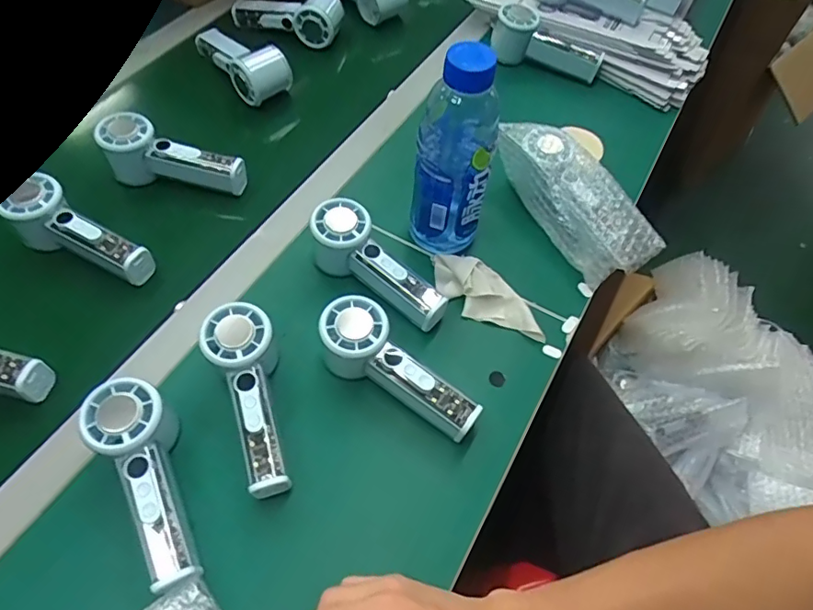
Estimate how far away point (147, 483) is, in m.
0.37
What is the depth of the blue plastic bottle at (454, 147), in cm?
48.8
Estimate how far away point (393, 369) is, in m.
0.42
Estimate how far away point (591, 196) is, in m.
0.54
